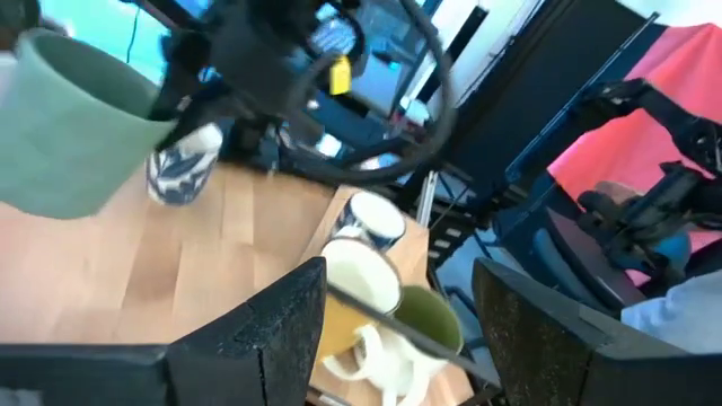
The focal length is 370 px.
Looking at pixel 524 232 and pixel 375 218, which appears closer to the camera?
pixel 375 218

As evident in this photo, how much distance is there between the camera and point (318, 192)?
2.345 ft

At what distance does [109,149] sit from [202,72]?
0.265 ft

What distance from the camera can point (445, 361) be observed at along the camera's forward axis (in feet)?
1.198

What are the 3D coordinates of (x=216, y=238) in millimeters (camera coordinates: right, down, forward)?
(-207, 44, 507)

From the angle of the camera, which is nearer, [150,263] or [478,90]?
[150,263]

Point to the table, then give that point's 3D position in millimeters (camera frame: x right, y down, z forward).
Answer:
(124,271), at (-271, 73, 409)

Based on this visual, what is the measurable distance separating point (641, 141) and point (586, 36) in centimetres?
97.3

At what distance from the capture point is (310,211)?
2.165 feet

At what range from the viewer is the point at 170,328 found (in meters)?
0.388

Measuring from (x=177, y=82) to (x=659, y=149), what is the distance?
2.631 m

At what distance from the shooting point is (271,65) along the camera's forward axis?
0.237 metres

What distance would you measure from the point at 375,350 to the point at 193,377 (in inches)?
11.93

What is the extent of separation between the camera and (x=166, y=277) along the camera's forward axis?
42.8cm

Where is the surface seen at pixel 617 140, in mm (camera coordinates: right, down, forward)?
(1568, -410, 2238)

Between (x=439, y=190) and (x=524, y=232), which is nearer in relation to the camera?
(x=439, y=190)

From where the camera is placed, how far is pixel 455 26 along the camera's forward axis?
3071mm

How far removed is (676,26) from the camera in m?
2.203
